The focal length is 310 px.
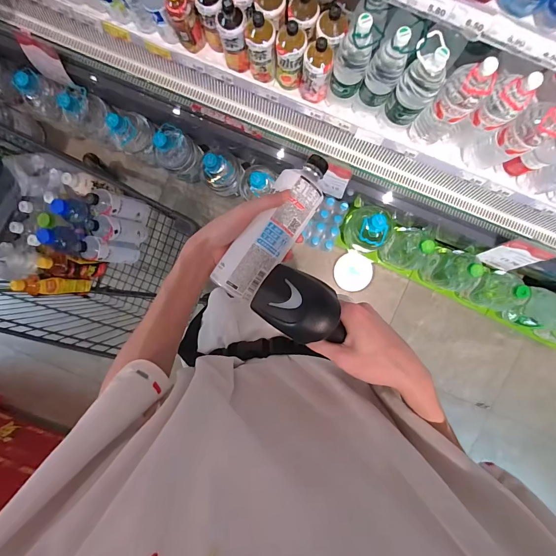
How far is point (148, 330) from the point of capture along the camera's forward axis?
375 mm

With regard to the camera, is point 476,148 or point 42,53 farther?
point 42,53

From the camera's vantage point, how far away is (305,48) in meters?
0.81

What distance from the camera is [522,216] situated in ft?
3.44

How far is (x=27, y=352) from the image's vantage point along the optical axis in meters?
1.45

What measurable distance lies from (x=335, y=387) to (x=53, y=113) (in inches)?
60.77

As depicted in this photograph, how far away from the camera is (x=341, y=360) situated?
336mm

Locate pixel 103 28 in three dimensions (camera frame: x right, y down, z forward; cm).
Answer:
(-56.7, -80.8, 100.8)

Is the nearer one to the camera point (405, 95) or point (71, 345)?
point (71, 345)

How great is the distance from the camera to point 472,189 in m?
1.02

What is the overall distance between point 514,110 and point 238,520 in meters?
0.97

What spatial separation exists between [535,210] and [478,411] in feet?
3.15

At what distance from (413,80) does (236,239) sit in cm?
67.5

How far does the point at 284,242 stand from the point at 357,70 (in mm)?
675

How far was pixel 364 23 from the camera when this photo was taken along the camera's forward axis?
2.212ft

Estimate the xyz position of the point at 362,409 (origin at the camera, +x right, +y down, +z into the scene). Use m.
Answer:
(0.088, 0.139, 0.327)

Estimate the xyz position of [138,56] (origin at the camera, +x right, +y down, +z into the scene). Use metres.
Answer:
(-0.479, -0.757, 1.065)

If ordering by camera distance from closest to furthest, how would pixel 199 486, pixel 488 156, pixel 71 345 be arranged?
pixel 199 486 < pixel 71 345 < pixel 488 156

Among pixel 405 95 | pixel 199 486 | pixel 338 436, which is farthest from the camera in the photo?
pixel 405 95

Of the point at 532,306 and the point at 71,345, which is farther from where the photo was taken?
the point at 532,306

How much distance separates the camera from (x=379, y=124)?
981mm

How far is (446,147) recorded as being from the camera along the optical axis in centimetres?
98.2

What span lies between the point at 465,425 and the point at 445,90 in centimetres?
142.7
